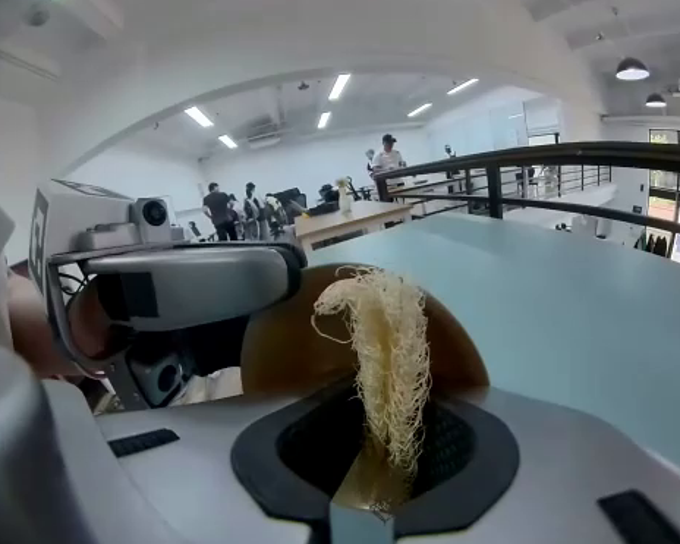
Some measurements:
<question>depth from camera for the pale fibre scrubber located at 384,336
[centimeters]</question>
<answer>I'd say 8.7 centimeters.</answer>
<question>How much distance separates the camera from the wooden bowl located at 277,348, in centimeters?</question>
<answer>12.6 centimeters, roughly.</answer>
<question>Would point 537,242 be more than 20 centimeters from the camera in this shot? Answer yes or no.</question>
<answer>yes</answer>
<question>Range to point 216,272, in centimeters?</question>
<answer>About 8.3 centimeters.</answer>
